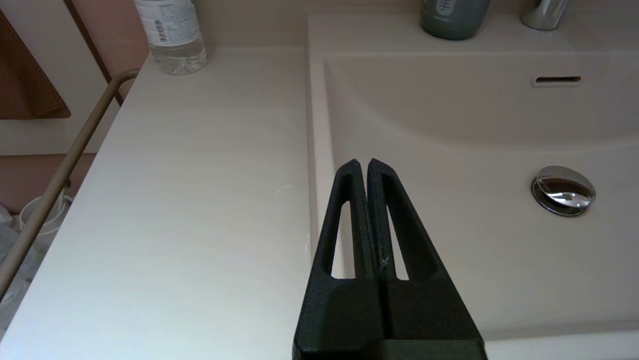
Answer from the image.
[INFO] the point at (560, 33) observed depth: 18 inches
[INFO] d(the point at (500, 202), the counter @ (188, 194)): 14 inches
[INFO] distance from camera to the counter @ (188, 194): 14 inches
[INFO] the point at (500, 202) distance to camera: 17 inches
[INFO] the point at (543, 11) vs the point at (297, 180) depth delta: 3 inches
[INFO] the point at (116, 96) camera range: 21 inches
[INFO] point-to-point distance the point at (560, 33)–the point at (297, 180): 16 inches
